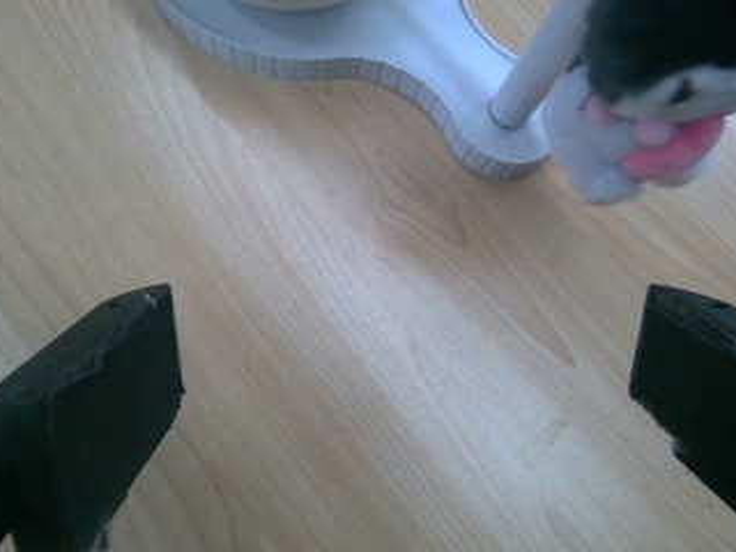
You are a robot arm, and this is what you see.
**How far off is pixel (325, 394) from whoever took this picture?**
roughly 20.9cm

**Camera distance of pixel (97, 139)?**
roughly 22.3cm

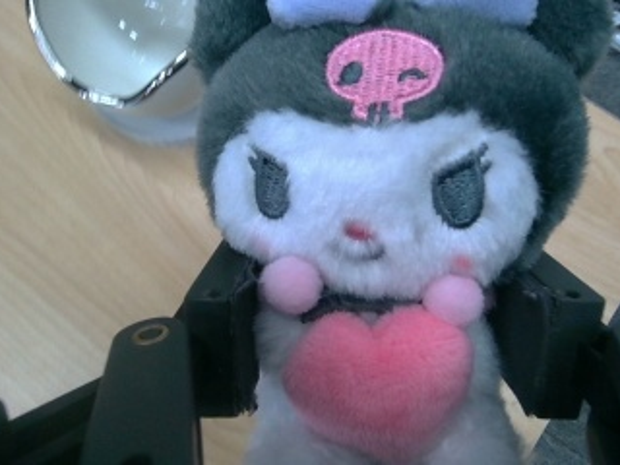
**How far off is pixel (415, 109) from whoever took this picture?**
roughly 6.2cm

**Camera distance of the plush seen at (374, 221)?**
roughly 6.6cm

